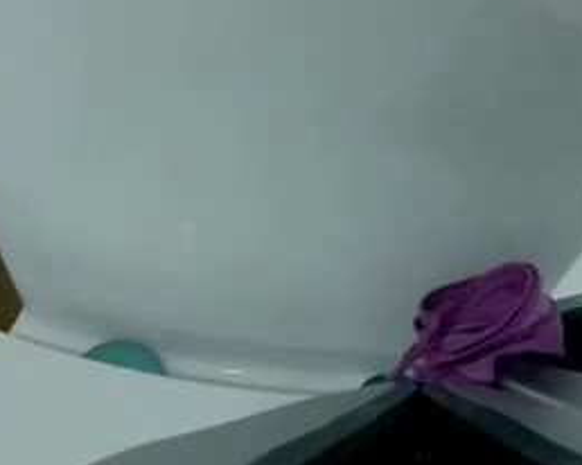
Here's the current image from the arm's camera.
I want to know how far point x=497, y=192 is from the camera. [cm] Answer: Looks like 13.0 centimetres.
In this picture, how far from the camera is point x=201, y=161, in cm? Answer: 13.8 centimetres.
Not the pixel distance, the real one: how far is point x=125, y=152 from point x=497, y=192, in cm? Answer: Roughly 15.8 centimetres.
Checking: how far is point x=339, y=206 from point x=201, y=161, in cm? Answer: Looks like 5.8 centimetres.
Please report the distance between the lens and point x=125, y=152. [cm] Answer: Depth: 14.0 centimetres.
